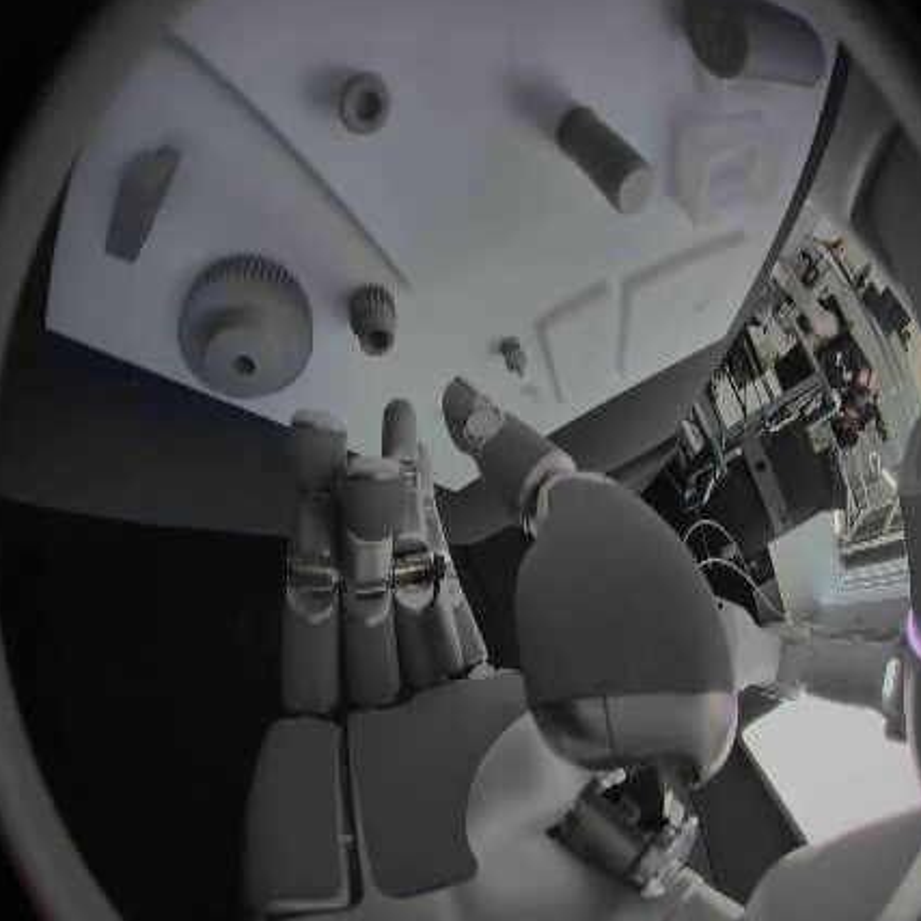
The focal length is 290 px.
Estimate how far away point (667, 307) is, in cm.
18.7
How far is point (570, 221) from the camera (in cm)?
10.8
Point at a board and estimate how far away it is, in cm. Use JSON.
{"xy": [438, 205], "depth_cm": 8.3}
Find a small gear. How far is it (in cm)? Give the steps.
Position in the image: (374, 313)
Endpoints: (372, 285), (372, 354)
Size in the image = 354 - 285 = 69 px
Actual size ~ 2.7 cm
Depth = focal length * actual size / size in the image = 290 * 2.7 / 69 = 11.3 cm
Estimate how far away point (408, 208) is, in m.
0.079
